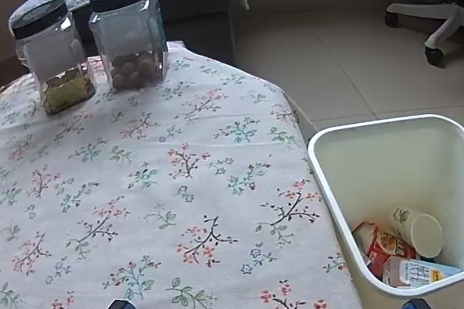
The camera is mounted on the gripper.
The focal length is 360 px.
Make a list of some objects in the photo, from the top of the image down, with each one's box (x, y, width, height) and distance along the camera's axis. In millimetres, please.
clear jar with black lid: [12, 0, 83, 115]; 405 mm
paper cup: [389, 206, 54, 52]; 484 mm
red snack wrapper: [352, 222, 66, 58]; 493 mm

